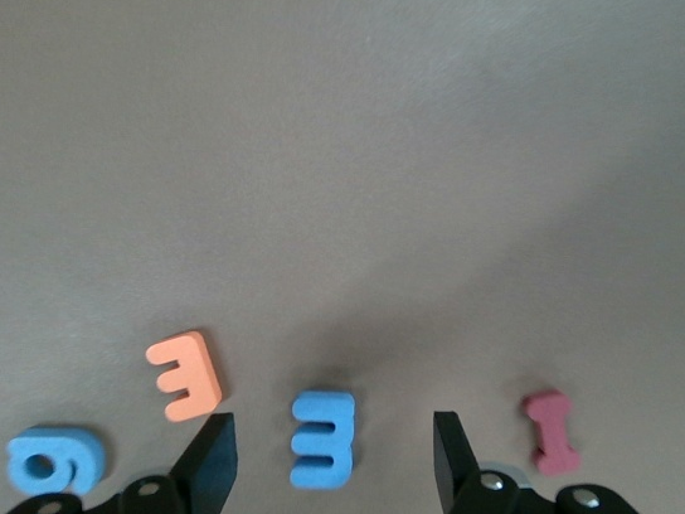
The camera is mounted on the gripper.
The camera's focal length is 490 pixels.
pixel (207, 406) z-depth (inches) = 7
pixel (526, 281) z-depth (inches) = 8
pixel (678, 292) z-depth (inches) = 7
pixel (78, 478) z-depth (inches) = 8
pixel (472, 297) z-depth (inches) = 8
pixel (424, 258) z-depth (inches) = 8
